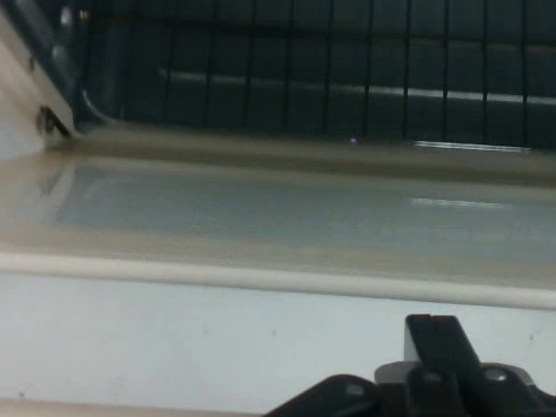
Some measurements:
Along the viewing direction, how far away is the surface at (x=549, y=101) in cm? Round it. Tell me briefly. The camera is 44 centimetres from the surface at (x=549, y=101).
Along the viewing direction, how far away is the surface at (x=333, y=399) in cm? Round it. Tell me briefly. The camera is 13 centimetres from the surface at (x=333, y=399).
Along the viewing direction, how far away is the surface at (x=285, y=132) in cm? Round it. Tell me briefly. The camera is 44 centimetres from the surface at (x=285, y=132).
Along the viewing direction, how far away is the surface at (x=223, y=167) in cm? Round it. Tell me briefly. The camera is 42 centimetres from the surface at (x=223, y=167).
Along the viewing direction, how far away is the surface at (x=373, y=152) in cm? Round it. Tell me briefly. The camera is 42 centimetres from the surface at (x=373, y=152).
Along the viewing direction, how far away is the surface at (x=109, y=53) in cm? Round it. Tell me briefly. The camera is 45 centimetres from the surface at (x=109, y=53).
